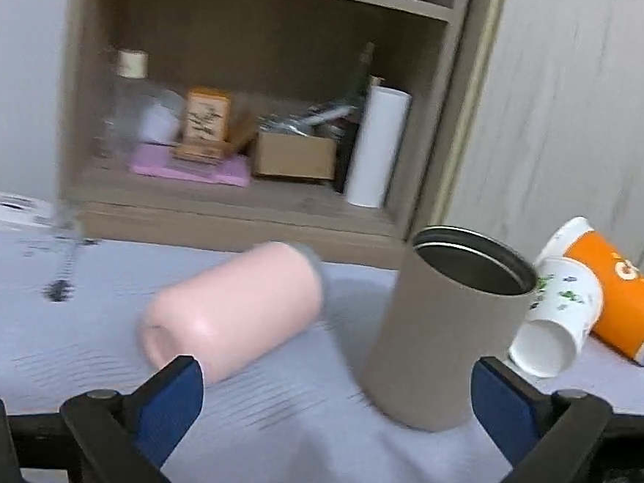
the taupe cup near x=461, y=299 actual length: 11.9 cm.
sensor-to-pink cup near x=245, y=305 distance: 30.0 cm.
the wardrobe camera distance: 67.3 cm.
closer to viewer the orange paper cup near x=639, y=316 vs the taupe cup near x=461, y=299: The taupe cup.
the taupe cup near x=461, y=299 measured width: 6.8 cm.
width across the pink cup near x=245, y=305: 5.7 cm.
